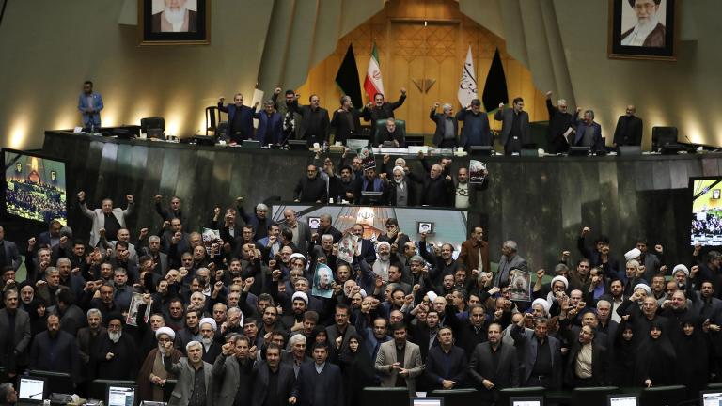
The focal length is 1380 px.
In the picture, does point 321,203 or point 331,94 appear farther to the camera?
point 331,94

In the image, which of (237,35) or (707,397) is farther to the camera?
(237,35)

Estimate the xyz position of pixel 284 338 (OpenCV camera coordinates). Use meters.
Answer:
(-0.75, 1.34, 13.58)

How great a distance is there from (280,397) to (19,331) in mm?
3304

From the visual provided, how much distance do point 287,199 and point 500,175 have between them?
10.4 feet

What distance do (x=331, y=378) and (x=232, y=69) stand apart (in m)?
14.2

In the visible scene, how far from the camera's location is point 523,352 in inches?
549

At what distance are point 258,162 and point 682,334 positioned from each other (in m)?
8.05

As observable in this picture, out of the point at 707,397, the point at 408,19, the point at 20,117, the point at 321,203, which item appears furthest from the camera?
the point at 408,19

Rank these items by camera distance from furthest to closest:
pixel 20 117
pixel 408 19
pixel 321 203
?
pixel 408 19 → pixel 20 117 → pixel 321 203

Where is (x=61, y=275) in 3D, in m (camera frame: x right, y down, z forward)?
(-3.43, 0.84, 15.83)

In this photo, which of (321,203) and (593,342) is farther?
(321,203)

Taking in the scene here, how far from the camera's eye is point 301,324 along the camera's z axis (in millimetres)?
13852

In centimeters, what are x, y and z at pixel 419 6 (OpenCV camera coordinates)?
(124, -417, 2919)

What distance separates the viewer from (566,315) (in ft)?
47.6

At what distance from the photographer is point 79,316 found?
14.7 metres

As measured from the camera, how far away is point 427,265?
17188 mm

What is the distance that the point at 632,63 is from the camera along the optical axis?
1032 inches

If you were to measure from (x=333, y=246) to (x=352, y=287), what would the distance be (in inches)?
82.8

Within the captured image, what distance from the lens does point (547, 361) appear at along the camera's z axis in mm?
13898

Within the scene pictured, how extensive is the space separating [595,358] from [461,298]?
1619 mm

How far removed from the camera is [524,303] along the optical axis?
15516 mm

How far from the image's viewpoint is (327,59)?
96.5ft
